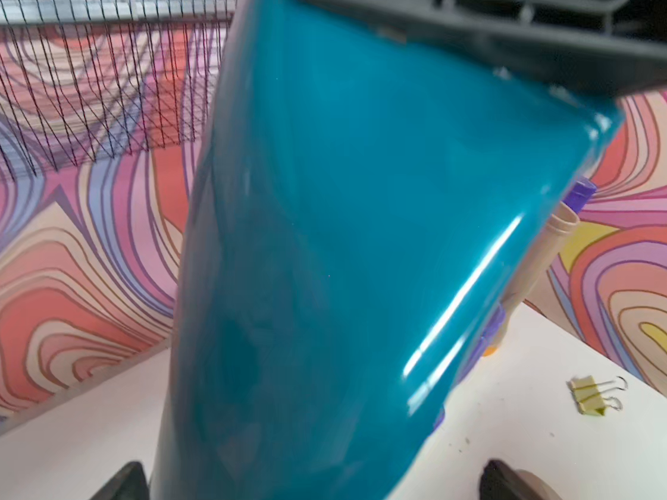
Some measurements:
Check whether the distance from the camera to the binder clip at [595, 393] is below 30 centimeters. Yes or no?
no
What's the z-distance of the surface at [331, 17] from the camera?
~8.0 centimeters
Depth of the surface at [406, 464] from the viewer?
~6.6 centimeters
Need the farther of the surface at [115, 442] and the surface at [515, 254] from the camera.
the surface at [115, 442]
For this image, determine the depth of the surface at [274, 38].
~7.7 centimeters
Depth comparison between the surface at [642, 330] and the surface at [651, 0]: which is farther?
the surface at [642, 330]
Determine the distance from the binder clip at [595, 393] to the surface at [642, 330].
~16.0 centimeters
